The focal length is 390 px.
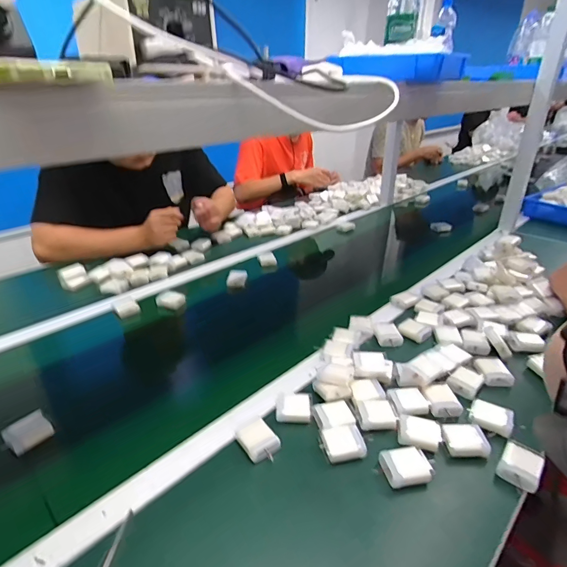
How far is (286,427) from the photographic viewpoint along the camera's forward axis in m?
0.52

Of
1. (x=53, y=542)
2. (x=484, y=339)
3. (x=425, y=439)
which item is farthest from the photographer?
(x=484, y=339)

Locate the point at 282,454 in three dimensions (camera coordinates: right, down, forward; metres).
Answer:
(-0.002, 0.215, 0.486)

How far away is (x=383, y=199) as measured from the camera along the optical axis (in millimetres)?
1472

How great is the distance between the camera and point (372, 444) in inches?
19.42

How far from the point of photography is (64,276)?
2.870ft

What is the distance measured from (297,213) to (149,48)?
903 millimetres

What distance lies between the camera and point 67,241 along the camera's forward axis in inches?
39.63

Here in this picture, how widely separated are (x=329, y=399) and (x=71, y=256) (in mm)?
818

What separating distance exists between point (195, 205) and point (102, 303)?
400 millimetres

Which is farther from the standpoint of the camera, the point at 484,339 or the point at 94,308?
the point at 94,308

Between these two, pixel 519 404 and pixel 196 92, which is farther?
pixel 519 404

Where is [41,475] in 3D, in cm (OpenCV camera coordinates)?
(-140.6, 111.1, 222.0)

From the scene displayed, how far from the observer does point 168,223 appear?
101.2cm

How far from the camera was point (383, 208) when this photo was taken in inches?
58.40

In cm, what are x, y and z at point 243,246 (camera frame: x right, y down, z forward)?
(-12.6, -11.7, 121.9)

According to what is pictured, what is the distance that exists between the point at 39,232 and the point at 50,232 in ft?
0.08

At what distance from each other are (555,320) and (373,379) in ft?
1.45

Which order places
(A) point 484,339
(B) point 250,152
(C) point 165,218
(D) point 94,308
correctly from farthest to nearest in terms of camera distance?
(B) point 250,152
(C) point 165,218
(D) point 94,308
(A) point 484,339

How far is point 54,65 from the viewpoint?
0.827 feet

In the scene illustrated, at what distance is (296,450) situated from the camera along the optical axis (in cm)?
49.0

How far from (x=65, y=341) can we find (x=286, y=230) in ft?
4.87

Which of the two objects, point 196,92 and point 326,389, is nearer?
point 196,92
